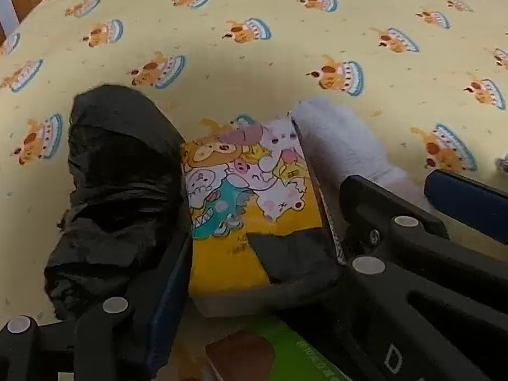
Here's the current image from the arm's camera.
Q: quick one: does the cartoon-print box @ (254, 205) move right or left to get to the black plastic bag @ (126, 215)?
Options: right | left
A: left
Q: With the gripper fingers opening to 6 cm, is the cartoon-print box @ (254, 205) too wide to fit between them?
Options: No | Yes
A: No
